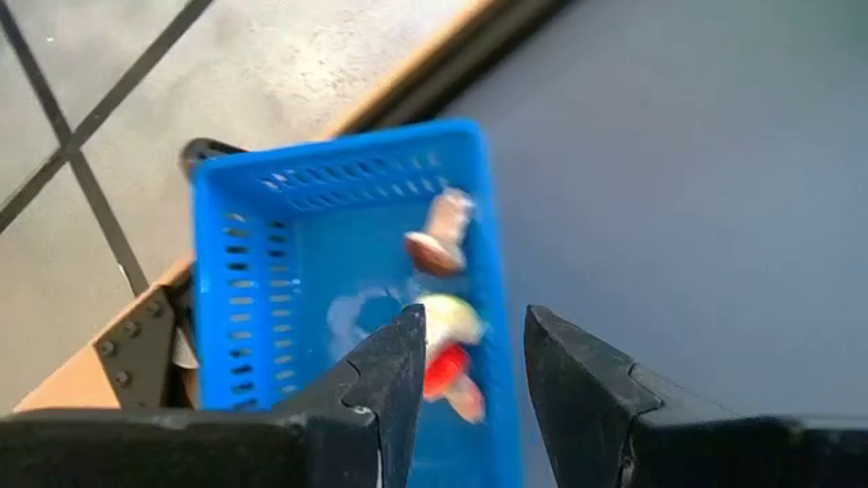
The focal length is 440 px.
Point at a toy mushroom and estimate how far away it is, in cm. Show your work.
Position in the image: (431, 246)
Endpoints: (431, 273), (442, 193)
Span in pixels = √((442 - 431)² + (273 - 193)²) = 81 px
Actual span ≈ 3.7 cm
Depth = focal length · actual span / span in pixels = 440 · 3.7 / 81 = 20.1 cm
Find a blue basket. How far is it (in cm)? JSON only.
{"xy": [308, 209], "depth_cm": 21.4}
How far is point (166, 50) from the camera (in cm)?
145.2
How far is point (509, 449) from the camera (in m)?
0.15
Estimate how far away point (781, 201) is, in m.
0.17
